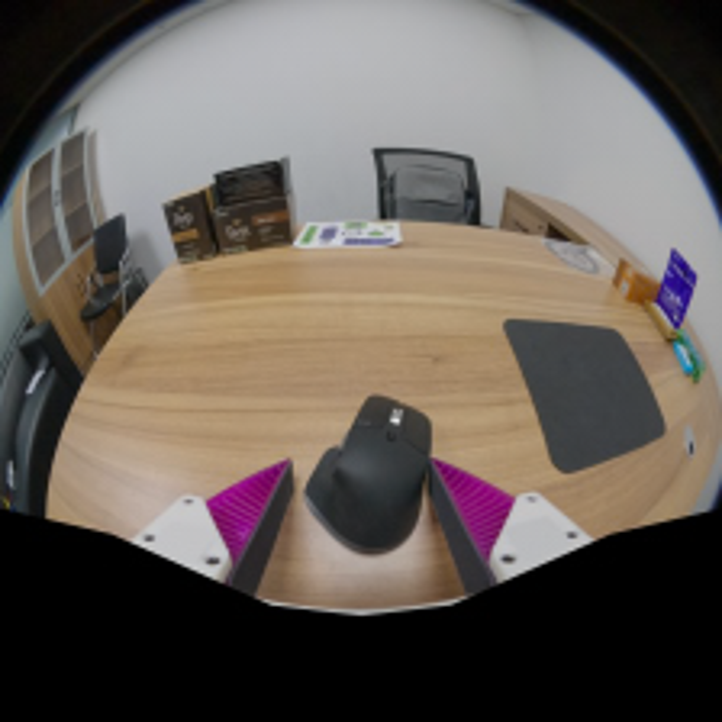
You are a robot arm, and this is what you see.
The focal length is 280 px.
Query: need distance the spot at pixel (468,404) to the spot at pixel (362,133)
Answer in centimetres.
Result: 160.1 cm.
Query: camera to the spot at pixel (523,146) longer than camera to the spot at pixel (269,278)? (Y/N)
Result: Y.
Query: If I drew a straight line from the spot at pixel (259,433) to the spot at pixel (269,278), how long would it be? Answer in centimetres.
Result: 26.4 cm.
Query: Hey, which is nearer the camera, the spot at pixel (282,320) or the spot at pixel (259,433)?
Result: The spot at pixel (259,433).
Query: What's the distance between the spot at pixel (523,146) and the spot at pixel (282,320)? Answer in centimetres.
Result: 183.1 cm.
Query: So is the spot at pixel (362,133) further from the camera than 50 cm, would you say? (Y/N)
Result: Y.
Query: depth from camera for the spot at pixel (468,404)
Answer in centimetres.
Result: 24.4 cm.
